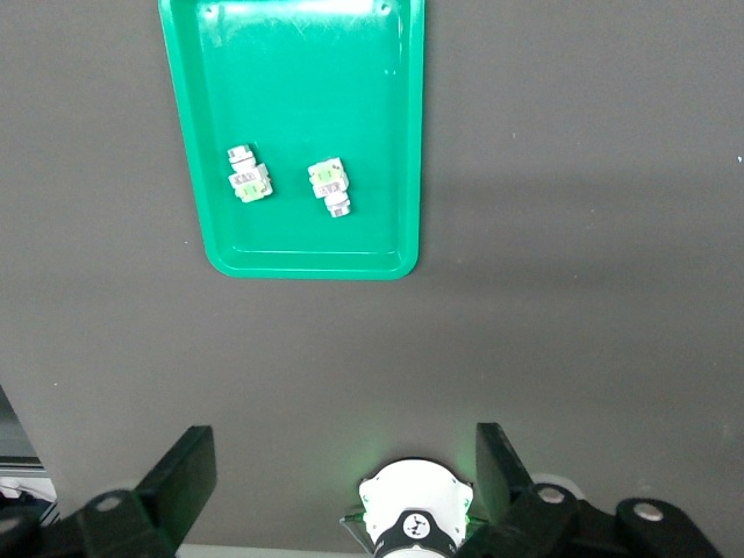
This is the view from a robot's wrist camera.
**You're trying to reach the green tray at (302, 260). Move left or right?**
Left, no doubt.

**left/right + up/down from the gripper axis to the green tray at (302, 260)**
You'd move 3.2 inches left and 2.2 inches up.

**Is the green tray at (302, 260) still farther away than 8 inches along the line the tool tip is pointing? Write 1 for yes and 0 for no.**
1

